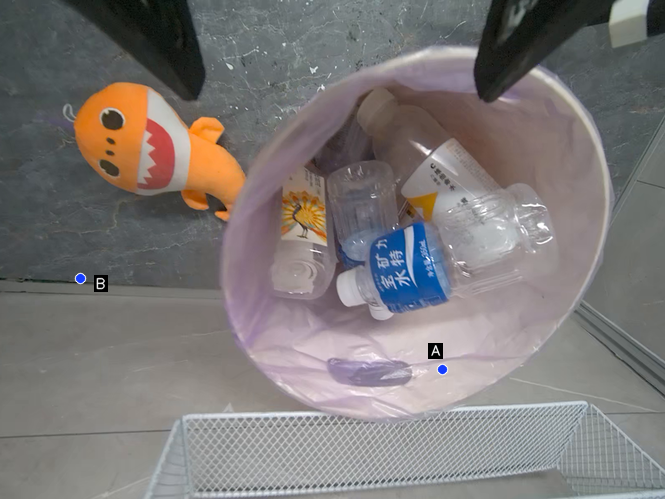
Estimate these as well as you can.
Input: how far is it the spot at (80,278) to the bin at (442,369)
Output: About 0.583 m apart.
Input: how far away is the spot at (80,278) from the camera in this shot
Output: It's about 0.486 m away.
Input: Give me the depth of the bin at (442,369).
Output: Somewhere near 0.272 m.
